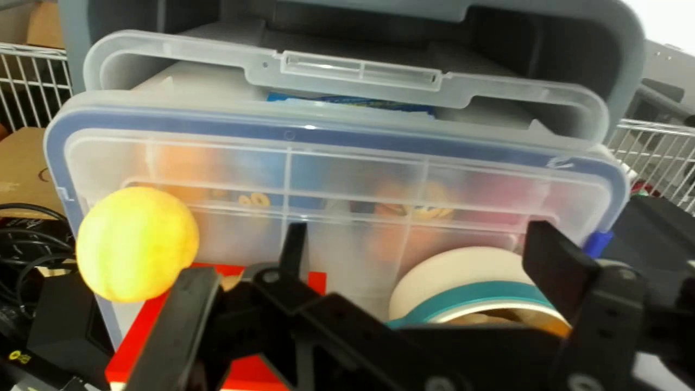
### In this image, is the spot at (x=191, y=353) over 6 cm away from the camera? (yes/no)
Yes.

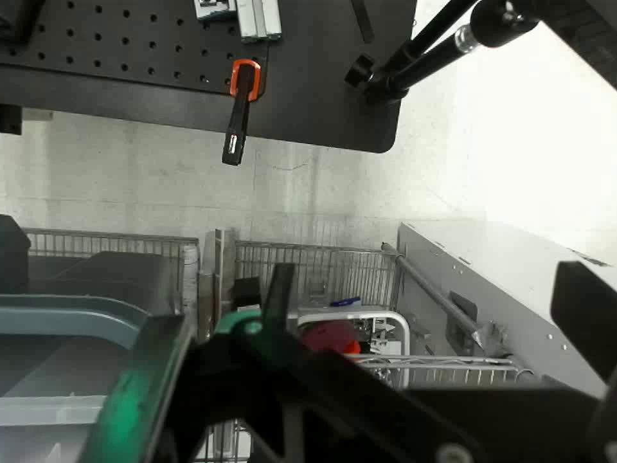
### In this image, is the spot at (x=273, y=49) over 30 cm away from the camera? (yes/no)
Yes.

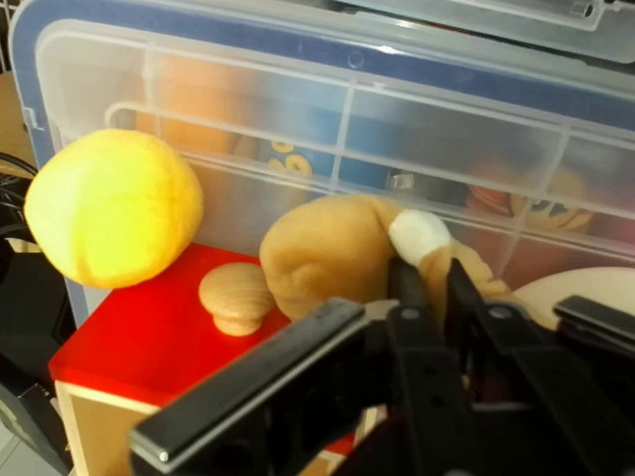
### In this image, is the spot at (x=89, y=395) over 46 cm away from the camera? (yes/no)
No.

